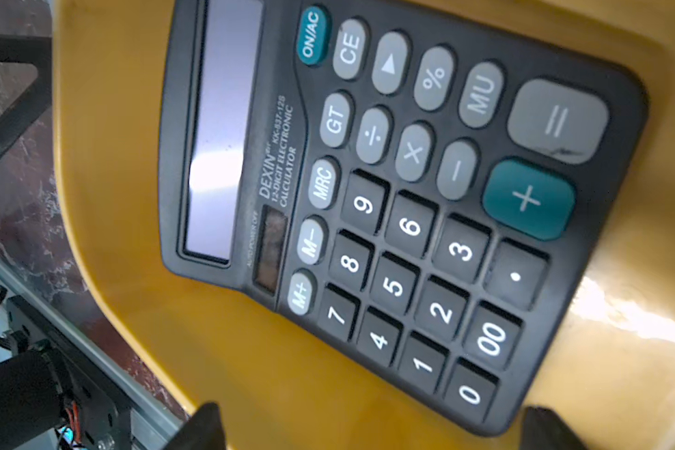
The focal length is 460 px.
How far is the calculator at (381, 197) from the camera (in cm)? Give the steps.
Physical size ≈ 14.8 cm
Edge pixels: (160, 129), (588, 261)
Size in the image = √((588 − 160)² + (261 − 129)²) = 448 px
Distance from the camera = focal length × physical size ÷ size in the image = 460 × 14.8 ÷ 448 = 15.2 cm
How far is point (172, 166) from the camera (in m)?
0.172
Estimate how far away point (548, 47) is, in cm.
11.9
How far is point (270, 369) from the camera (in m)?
0.174
